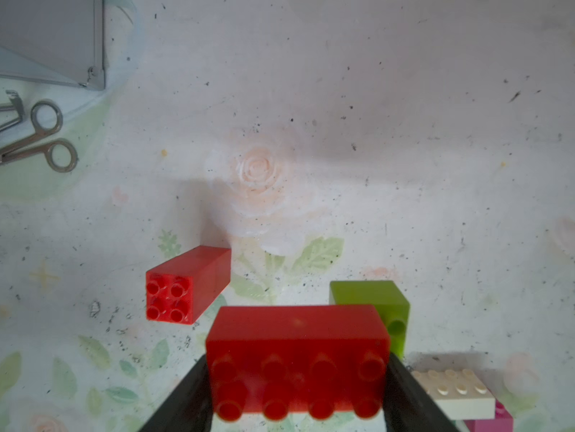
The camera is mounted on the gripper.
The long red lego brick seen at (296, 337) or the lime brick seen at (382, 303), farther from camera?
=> the lime brick
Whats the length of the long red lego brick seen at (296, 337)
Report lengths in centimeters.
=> ~6.2 cm
